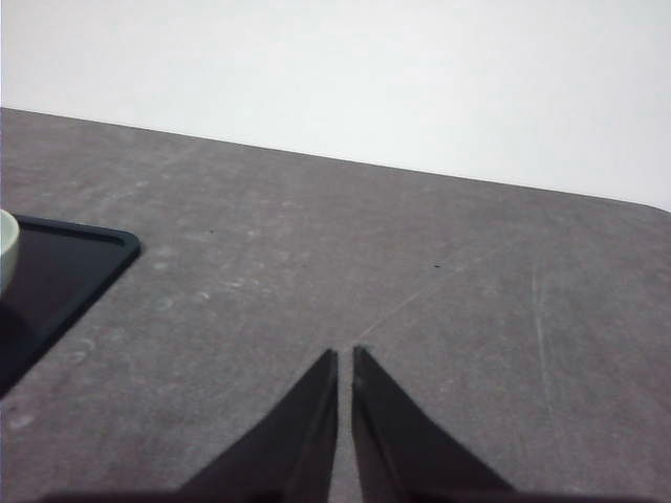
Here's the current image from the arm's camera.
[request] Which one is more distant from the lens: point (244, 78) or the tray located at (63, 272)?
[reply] Point (244, 78) is deeper.
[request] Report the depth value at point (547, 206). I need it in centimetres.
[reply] About 66.1 cm from the camera.
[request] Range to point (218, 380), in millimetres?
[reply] It's 299 mm away.
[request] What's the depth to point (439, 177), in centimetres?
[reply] Roughly 71.1 cm.
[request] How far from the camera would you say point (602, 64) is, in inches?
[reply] 24.8 in from the camera.
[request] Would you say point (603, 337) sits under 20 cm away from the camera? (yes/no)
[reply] No.
